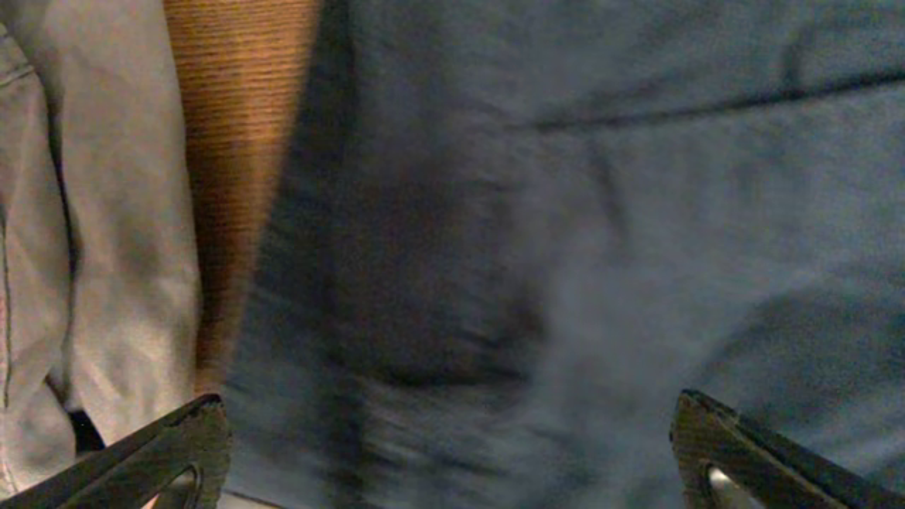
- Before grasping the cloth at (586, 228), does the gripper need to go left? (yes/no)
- no
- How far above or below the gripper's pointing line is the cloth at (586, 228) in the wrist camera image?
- up: 0.9 cm
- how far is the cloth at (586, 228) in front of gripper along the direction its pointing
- 7.9 cm
